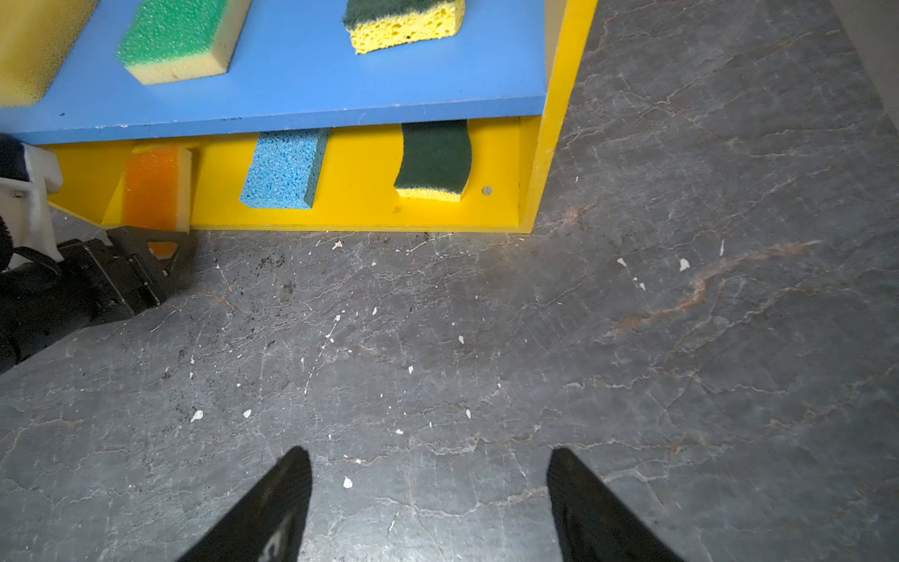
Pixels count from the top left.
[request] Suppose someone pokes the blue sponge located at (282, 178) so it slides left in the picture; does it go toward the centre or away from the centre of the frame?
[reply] Away from the centre.
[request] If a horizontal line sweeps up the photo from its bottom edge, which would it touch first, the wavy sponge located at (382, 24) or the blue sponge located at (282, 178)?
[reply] The blue sponge.
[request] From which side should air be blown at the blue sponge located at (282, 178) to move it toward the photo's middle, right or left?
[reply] Left.
